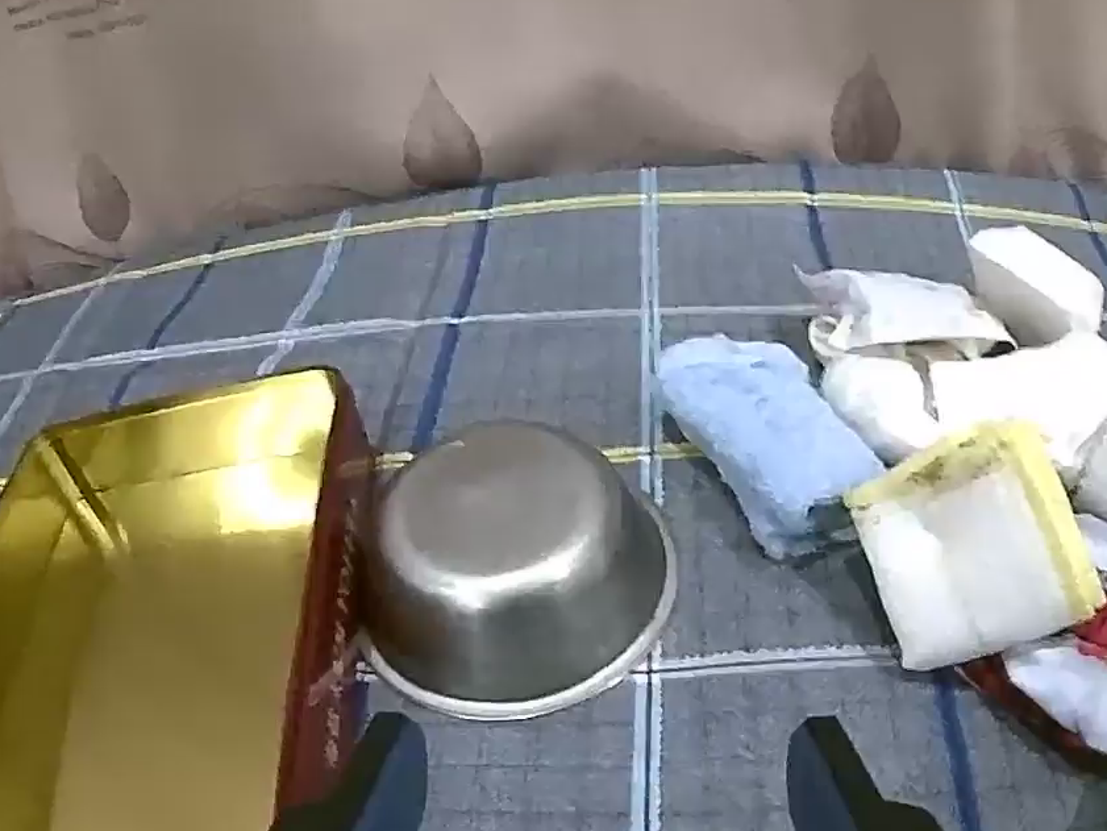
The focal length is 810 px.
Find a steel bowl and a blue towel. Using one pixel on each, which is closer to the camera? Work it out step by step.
Steel bowl: pixel (519, 561), depth ≈ 26.4 cm
Blue towel: pixel (745, 402), depth ≈ 32.2 cm
Comparison: 26.4 < 32.2
Answer: steel bowl
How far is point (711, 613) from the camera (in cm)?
29.1
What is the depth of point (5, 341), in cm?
49.4
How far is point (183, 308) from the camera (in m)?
0.477
